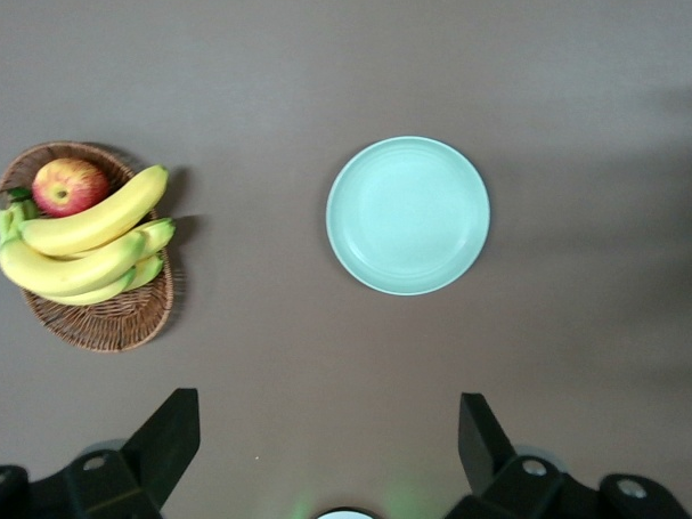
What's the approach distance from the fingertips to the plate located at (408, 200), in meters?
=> 0.404 m
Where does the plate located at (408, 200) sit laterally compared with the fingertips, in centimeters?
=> Right 7.3 cm
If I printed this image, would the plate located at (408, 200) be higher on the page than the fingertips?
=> Yes
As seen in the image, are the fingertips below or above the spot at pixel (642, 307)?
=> Below
